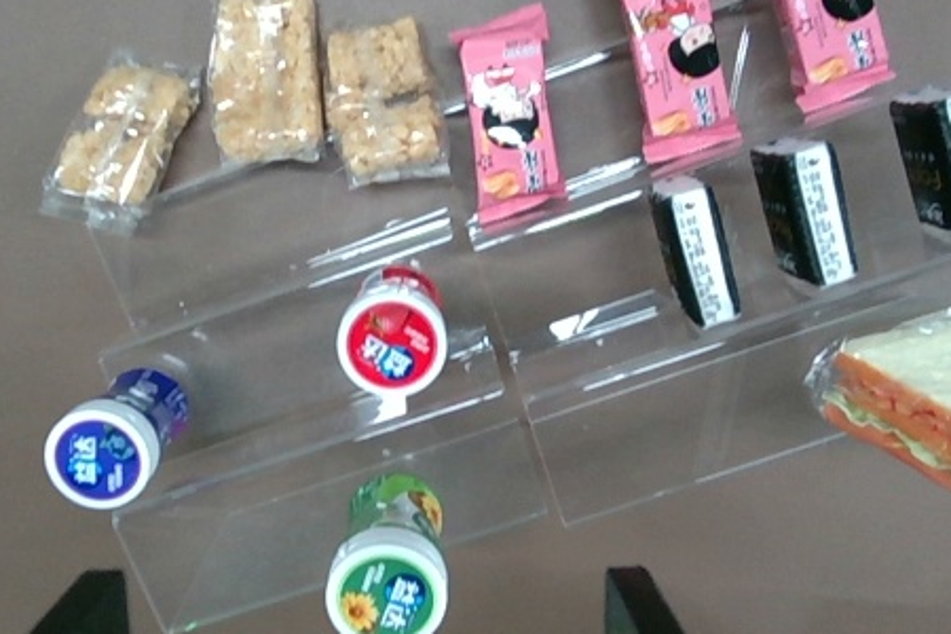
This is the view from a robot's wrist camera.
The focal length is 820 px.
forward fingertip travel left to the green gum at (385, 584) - 198 millimetres
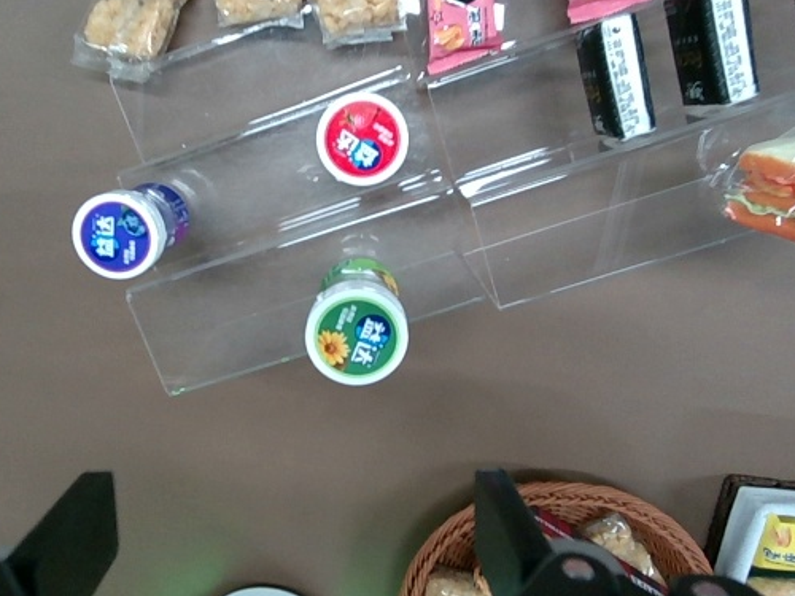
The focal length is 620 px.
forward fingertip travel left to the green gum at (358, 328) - 170 millimetres
